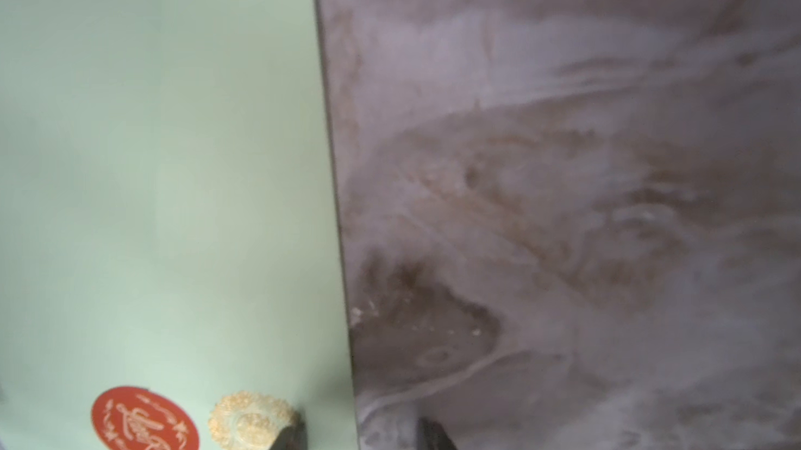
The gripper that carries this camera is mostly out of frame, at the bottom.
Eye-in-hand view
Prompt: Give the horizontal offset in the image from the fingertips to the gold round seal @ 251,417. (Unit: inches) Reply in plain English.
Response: Should be 1.2 inches left.

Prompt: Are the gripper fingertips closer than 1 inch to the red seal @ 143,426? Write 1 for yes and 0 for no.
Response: 0

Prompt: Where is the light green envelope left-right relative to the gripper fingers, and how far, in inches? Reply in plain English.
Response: 2.2 inches left, approximately.

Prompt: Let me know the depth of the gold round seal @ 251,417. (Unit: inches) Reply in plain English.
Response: I'd estimate 3.8 inches.

